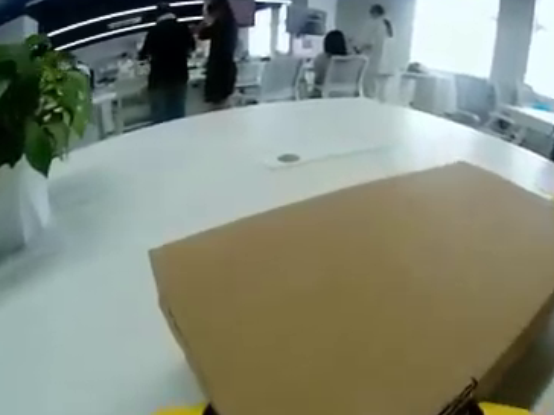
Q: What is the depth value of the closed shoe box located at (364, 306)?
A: Roughly 12.2cm.
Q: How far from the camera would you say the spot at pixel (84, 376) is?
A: Roughly 19.7cm.
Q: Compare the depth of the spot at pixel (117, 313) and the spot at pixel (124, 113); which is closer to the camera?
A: The spot at pixel (117, 313).
